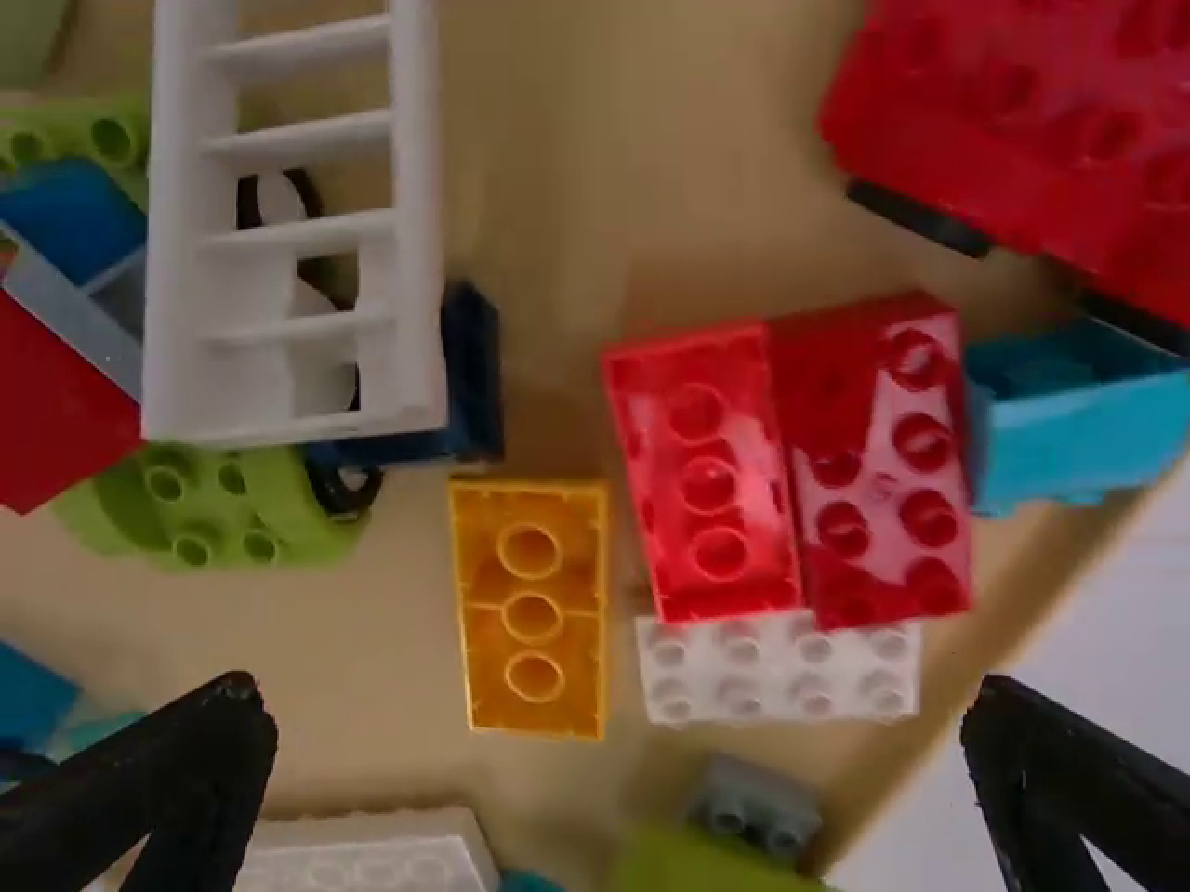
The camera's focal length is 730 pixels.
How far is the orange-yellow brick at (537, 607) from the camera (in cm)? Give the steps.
True span ≈ 3.3 cm
Endpoints: (458, 607), (607, 607)
Span in the image = 607 - 458 = 149 px
Distance from the camera = focal length · true span / span in the image = 730 · 3.3 / 149 = 16.2 cm
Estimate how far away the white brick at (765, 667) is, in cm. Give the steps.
True span ≈ 6.5 cm
Endpoints: (639, 671), (918, 664)
Span in the image = √((918 - 639)² + (671 - 664)²) = 279 px
Distance from the camera = focal length · true span / span in the image = 730 · 6.5 / 279 = 17.0 cm
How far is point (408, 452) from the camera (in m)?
0.14
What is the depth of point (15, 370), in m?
0.11
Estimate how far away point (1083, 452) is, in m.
0.12
